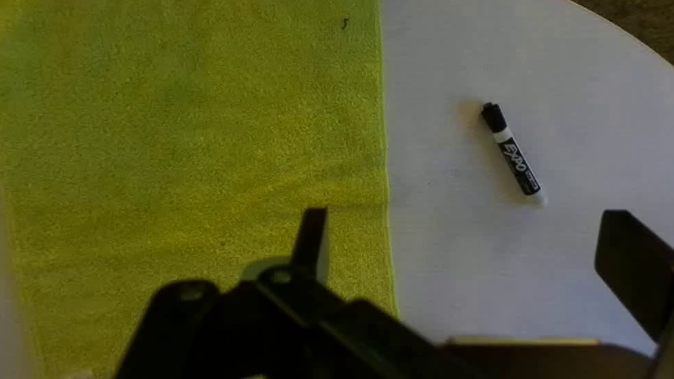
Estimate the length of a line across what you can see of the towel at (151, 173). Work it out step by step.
Real span ≈ 31.8 cm
Endpoints: (2, 193), (385, 143)
Span in pixels = √((385 - 2)² + (193 - 143)²) = 386 px
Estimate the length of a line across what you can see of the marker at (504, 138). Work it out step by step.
Real span ≈ 10.8 cm
Endpoints: (486, 103), (533, 195)
Span in pixels = √((533 - 486)² + (195 - 103)²) = 103 px
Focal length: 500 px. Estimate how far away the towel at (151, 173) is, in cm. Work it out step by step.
Distance = focal length × real span / span in pixels = 500 × 31.8 / 386 = 41.2 cm
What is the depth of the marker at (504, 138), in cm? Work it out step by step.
Distance = focal length × real span / span in pixels = 500 × 10.8 / 103 = 52.4 cm
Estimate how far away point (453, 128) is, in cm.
48.7
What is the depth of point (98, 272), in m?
0.429
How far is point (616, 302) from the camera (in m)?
0.562
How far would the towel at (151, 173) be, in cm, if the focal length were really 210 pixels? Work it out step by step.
Distance = focal length × real span / span in pixels = 210 × 31.8 / 386 = 17.3 cm
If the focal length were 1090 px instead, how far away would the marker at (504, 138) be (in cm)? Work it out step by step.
Distance = focal length × real span / span in pixels = 1090 × 10.8 / 103 = 114.3 cm
